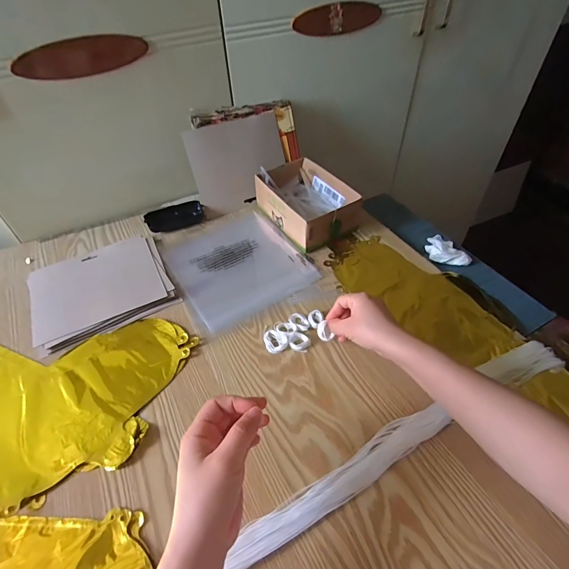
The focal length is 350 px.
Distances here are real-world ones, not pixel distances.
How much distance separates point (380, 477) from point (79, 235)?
0.670 meters

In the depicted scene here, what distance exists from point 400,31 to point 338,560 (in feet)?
3.102

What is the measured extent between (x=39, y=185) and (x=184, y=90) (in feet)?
1.043

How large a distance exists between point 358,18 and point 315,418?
2.466 feet

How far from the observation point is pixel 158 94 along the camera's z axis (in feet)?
2.147

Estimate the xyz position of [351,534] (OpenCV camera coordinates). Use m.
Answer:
(0.066, 0.248, 0.342)

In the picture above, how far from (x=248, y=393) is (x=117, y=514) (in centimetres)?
18.3

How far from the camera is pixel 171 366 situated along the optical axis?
1.549ft

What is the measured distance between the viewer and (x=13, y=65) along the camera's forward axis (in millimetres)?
503

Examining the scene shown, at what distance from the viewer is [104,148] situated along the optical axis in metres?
0.658

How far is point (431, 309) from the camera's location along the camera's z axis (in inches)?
20.20

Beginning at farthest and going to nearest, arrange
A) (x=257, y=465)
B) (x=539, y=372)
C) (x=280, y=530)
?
(x=539, y=372)
(x=257, y=465)
(x=280, y=530)

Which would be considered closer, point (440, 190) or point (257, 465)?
point (257, 465)

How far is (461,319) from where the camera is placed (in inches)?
19.83

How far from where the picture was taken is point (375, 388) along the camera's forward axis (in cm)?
44.6

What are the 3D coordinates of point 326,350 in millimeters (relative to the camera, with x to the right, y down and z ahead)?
(59, 93, 485)

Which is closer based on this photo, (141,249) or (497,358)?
(497,358)

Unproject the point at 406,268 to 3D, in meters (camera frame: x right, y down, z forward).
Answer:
(0.204, -0.027, 0.577)

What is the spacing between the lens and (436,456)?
0.388 meters

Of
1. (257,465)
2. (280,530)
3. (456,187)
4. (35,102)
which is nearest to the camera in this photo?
(280,530)

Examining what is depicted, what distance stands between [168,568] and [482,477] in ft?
1.063

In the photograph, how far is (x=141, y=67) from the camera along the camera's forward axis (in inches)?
24.38
